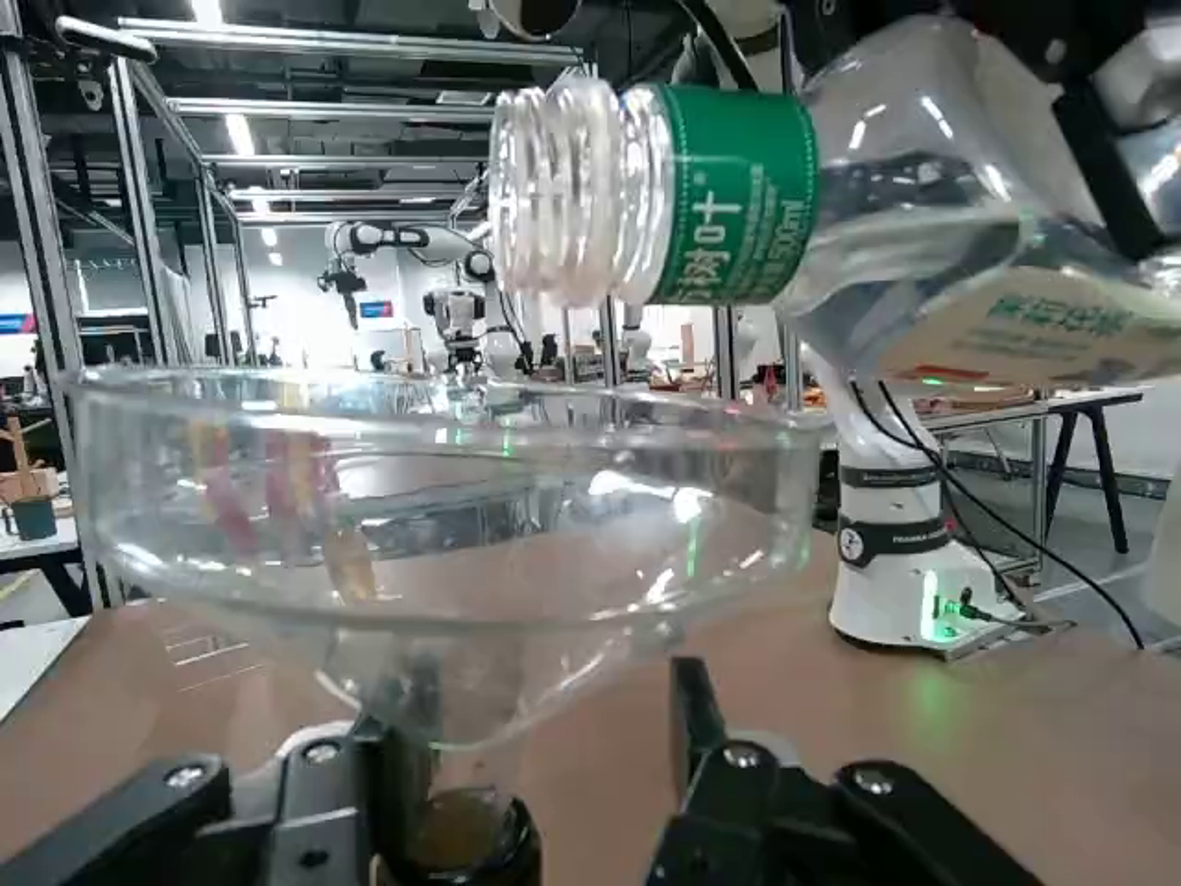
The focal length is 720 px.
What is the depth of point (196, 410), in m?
0.094
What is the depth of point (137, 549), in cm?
9.6
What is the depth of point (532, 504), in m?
0.099
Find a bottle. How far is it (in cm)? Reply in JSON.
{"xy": [875, 207], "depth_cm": 20.5}
